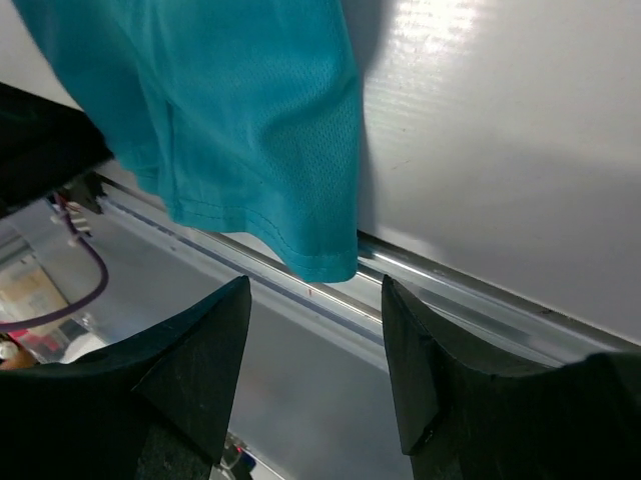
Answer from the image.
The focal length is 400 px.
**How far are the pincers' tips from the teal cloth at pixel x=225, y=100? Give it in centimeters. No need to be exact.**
7 centimeters.

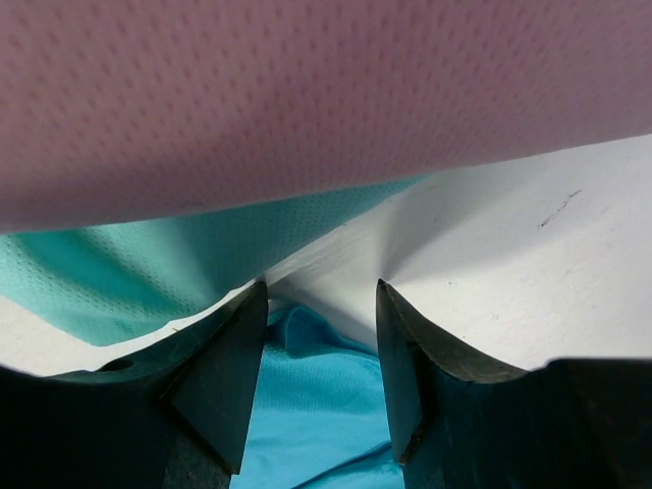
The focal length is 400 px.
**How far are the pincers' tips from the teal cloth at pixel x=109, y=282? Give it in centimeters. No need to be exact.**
7 centimeters.

